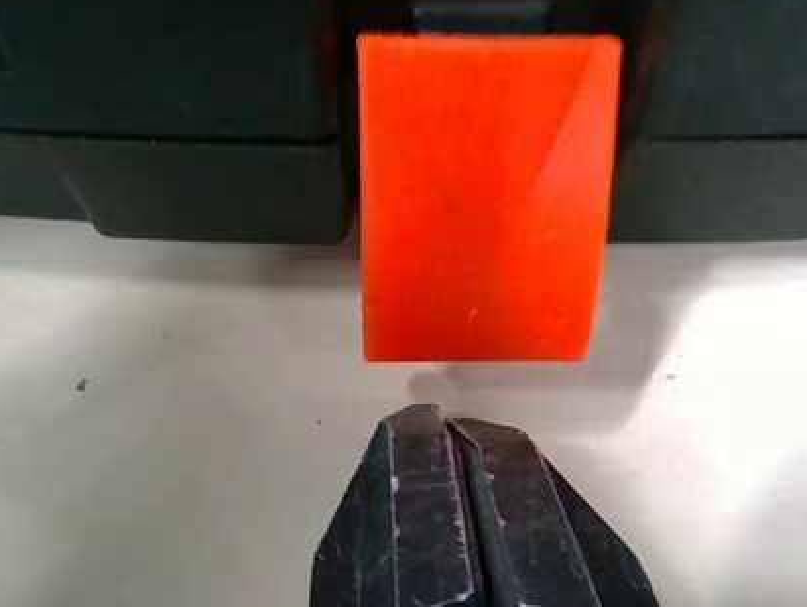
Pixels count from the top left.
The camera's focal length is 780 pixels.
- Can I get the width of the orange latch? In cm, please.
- 2.6 cm
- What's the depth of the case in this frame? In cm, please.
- 9.7 cm
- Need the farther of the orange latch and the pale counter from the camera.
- the pale counter
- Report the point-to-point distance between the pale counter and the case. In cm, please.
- 5.1 cm
